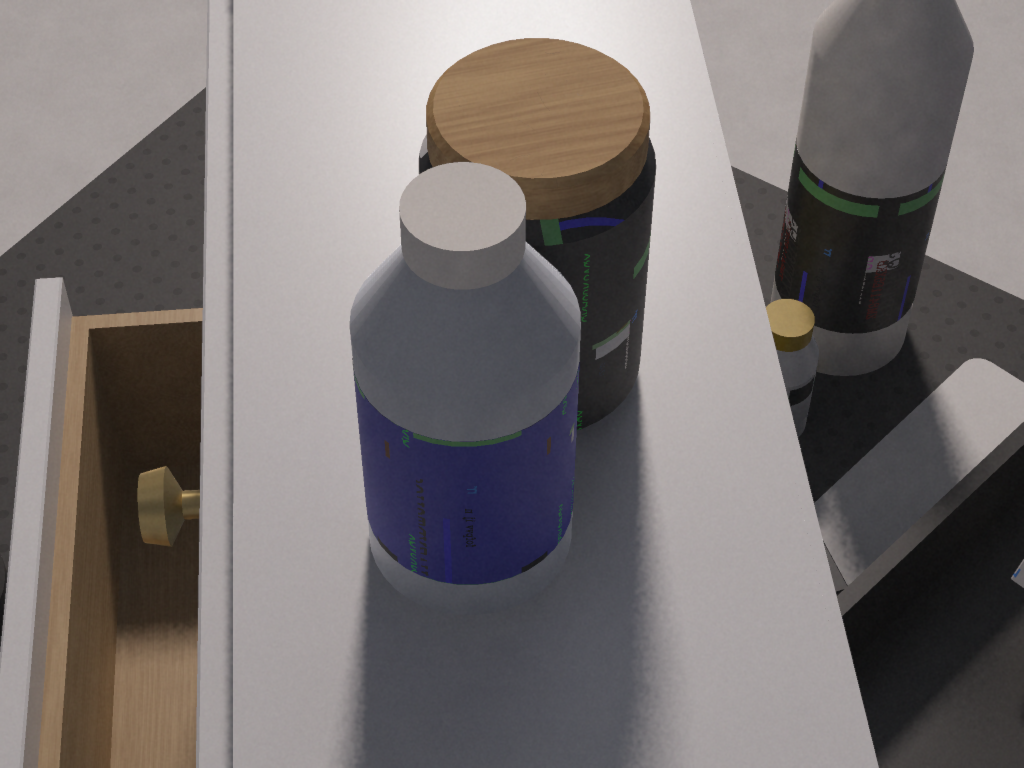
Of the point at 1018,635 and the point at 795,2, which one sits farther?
the point at 795,2

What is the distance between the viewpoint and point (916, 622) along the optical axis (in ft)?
3.490

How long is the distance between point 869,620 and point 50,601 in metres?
0.466

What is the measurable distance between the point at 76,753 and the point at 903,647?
49.7 centimetres

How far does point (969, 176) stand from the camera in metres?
2.523

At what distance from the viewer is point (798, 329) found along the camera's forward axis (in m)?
1.090

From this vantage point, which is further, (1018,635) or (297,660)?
(1018,635)

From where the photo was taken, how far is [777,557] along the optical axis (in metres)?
0.540

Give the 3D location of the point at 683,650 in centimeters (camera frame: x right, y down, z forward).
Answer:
(4.7, 7.3, 52.0)

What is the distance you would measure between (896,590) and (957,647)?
0.184ft

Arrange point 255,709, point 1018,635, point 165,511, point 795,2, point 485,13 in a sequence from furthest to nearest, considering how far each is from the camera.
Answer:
point 795,2 > point 1018,635 > point 485,13 > point 165,511 > point 255,709

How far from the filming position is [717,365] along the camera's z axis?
1.925 ft

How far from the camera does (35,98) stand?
2.620 meters

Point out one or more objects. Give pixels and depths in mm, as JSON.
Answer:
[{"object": "bottle", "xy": [467, 398], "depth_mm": 457}]

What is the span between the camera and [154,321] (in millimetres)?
854

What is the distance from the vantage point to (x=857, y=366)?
1183mm

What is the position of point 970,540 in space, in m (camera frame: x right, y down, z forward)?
(0.264, 0.090, 1.088)

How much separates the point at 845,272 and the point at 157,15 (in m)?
1.828
